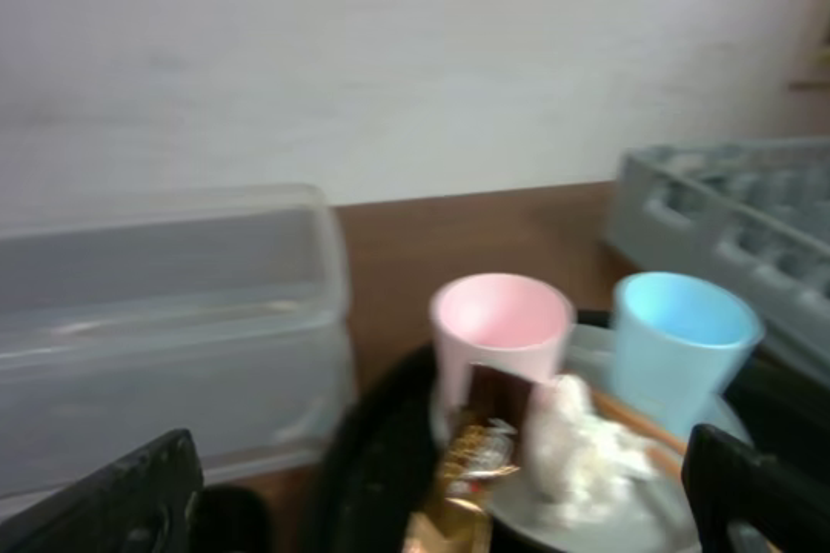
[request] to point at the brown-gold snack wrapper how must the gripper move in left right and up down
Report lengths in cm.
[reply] 0.3 centimeters right and 13.0 centimeters down, then it's aligned.
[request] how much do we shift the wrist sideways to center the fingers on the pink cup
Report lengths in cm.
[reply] Just about 3.5 centimeters right.
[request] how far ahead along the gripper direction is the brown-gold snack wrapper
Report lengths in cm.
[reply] 8.2 centimeters or so.
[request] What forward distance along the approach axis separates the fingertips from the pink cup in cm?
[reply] Approximately 20.1 centimeters.
